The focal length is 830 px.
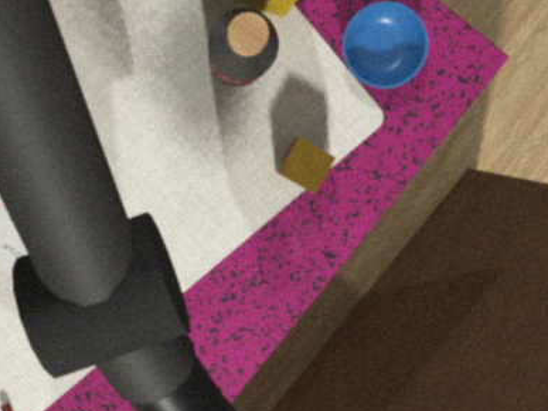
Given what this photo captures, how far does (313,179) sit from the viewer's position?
0.817 metres

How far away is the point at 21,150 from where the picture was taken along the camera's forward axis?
1.241ft

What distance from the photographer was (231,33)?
609mm

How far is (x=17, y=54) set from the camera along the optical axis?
1.150 ft

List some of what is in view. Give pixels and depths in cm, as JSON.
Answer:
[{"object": "cube", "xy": [305, 165], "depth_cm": 81.5}]

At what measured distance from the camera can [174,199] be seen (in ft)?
2.788

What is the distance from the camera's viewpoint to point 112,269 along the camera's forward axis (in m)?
0.443

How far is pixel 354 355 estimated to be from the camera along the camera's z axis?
1.566 m
